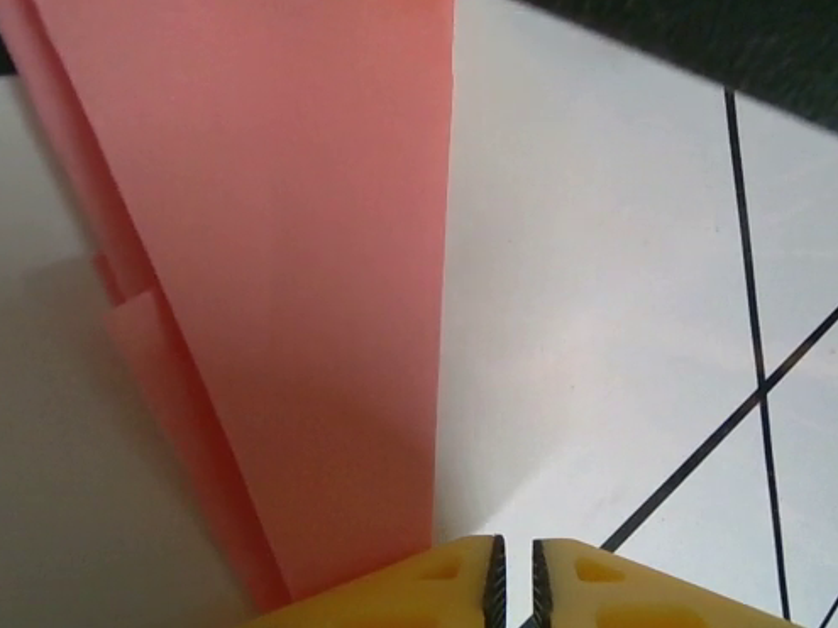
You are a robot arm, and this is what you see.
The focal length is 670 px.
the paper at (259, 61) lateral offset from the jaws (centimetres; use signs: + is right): -2.9
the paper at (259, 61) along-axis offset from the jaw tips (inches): 0.3
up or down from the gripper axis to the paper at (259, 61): up
